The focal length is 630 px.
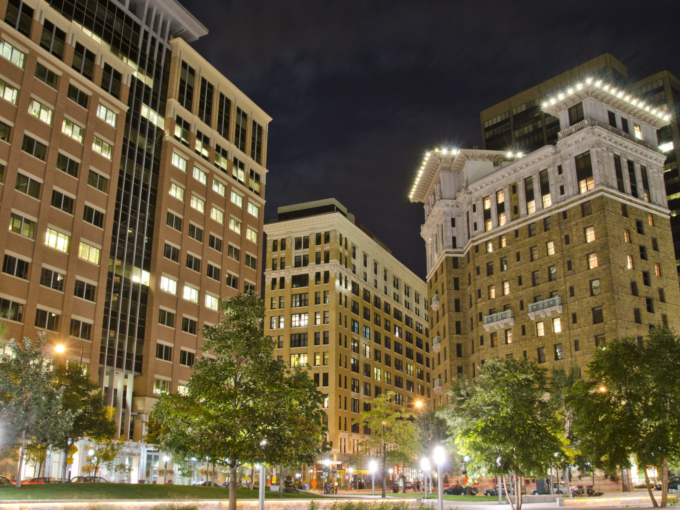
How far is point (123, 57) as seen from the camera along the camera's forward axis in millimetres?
77268

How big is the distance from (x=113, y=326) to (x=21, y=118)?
23.4 m

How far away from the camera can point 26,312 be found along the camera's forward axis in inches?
2318

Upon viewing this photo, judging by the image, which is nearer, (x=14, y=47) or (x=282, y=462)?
(x=282, y=462)

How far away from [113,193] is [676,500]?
61307mm

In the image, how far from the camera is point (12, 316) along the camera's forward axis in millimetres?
57625

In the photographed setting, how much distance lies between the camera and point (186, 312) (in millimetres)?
78911

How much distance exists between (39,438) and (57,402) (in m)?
2.49

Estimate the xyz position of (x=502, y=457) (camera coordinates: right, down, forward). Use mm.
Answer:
(9458, 11798, 36491)

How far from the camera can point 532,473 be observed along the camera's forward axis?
121ft

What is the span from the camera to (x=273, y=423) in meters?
32.0

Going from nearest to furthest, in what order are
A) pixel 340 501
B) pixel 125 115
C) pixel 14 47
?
pixel 340 501
pixel 14 47
pixel 125 115

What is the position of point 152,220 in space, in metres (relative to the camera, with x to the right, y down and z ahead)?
(-23.12, -4.25, 78.03)

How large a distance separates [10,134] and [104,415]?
29120mm

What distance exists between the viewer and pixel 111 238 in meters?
71.2

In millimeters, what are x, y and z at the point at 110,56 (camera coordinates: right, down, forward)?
(-26934, -23303, 74275)

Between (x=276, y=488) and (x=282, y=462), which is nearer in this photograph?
(x=282, y=462)

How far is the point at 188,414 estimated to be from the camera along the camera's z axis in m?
30.8

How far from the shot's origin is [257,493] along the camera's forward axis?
50287 millimetres

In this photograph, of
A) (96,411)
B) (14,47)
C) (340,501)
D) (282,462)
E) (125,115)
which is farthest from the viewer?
(125,115)

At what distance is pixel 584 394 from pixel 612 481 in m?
44.4

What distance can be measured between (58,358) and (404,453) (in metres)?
42.9

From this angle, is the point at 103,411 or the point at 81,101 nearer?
the point at 103,411
